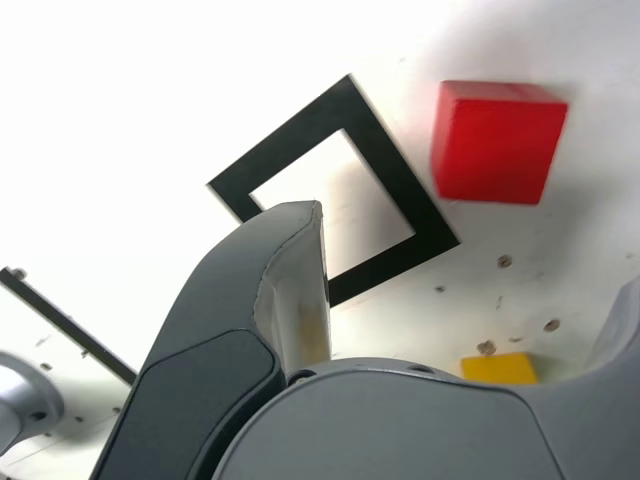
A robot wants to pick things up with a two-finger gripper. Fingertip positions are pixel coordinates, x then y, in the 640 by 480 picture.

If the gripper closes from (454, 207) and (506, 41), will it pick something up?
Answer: Yes

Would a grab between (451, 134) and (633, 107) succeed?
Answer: No

